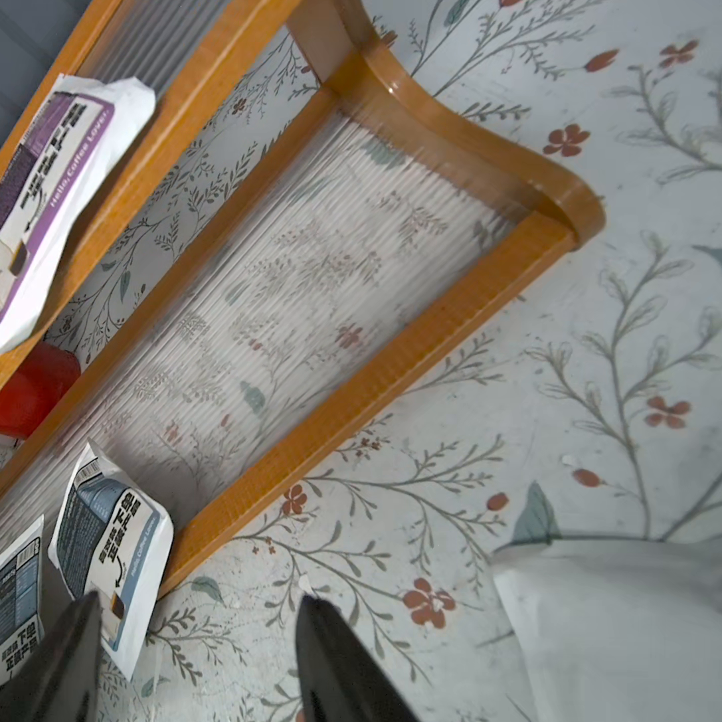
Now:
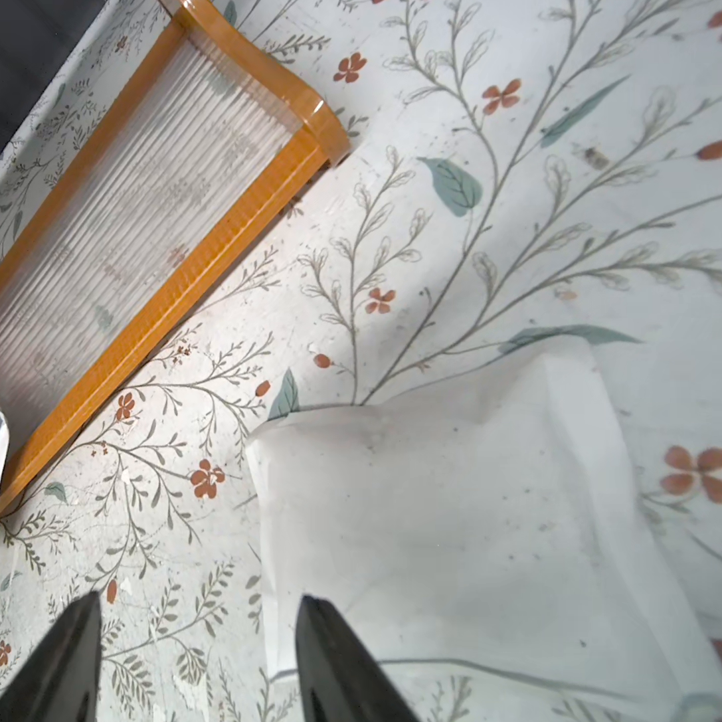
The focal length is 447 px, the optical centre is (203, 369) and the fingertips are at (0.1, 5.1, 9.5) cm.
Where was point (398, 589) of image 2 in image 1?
out of view
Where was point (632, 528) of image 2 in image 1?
out of view
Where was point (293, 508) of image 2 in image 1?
[597, 670]
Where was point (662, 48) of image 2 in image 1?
out of view
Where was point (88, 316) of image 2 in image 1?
[232, 393]
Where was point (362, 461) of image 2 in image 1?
[711, 627]
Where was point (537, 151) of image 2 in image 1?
out of view
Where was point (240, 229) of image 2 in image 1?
[465, 320]
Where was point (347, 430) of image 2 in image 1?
[667, 578]
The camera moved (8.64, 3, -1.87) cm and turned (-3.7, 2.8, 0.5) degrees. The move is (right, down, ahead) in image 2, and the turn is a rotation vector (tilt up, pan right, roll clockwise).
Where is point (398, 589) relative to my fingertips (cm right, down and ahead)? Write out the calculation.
Match in image 1: out of view, so can't triangulate
Estimated depth ≈ 15.6 cm
Right of the camera ≈ 6.9 cm
Down from the camera ≈ 7.2 cm
From the fingertips = (right, down, depth) − fingertips = (6.9, 7.2, 15.6) − (0.1, 5.1, 9.5) = (6.8, 2.1, 6.1) cm
Would closing now pinch that exact spot? no
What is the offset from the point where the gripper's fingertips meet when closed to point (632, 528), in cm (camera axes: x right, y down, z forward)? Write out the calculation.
Match in image 1: out of view, so can't triangulate
Estimated depth ≈ 12.5 cm
Right of the camera ≈ 12.1 cm
Down from the camera ≈ 4.2 cm
From the fingertips = (right, down, depth) − fingertips = (12.1, 4.2, 12.5) − (0.1, 5.1, 9.5) = (12.0, -0.9, 3.0) cm
Would closing now pinch that exact spot? no
